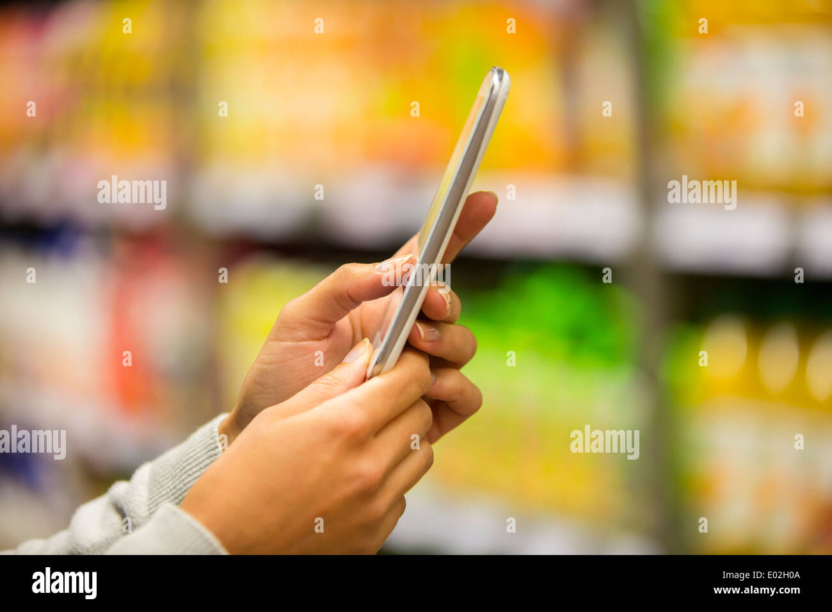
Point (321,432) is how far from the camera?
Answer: 0.30 meters
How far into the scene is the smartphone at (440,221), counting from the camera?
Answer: 0.31 meters
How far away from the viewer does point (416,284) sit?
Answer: 0.31 meters
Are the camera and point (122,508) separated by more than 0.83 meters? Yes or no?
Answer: No
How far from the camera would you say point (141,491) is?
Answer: 0.39 meters
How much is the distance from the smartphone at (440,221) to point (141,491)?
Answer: 0.21 meters
